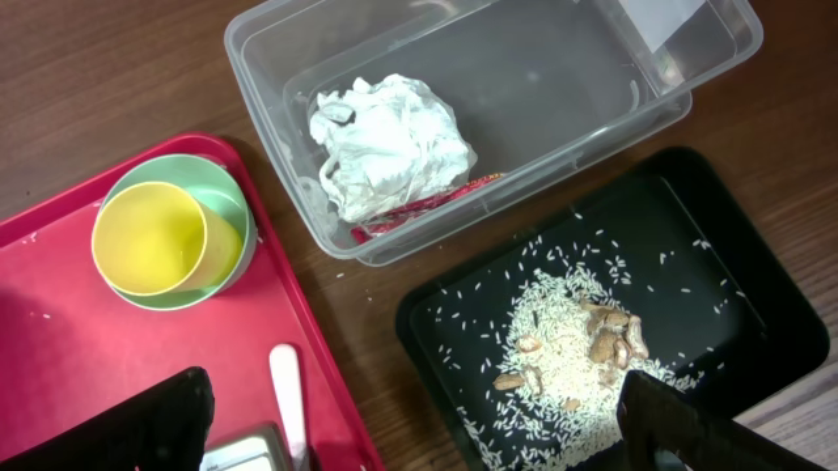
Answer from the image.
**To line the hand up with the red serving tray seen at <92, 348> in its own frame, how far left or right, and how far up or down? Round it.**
The gripper should go 27 cm left and 16 cm down.

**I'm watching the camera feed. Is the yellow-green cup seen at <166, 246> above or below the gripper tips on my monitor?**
The yellow-green cup seen at <166, 246> appears above the gripper tips in the image.

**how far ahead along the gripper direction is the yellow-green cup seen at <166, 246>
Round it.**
It's 22 cm.

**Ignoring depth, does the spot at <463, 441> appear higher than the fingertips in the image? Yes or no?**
No.

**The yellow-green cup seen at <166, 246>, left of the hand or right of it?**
Should be left.

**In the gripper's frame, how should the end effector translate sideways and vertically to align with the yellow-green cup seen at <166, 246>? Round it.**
Aligning the claw with the yellow-green cup seen at <166, 246> in the gripper frame takes 19 cm left and 7 cm down.

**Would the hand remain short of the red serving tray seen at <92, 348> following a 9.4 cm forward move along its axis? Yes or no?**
yes

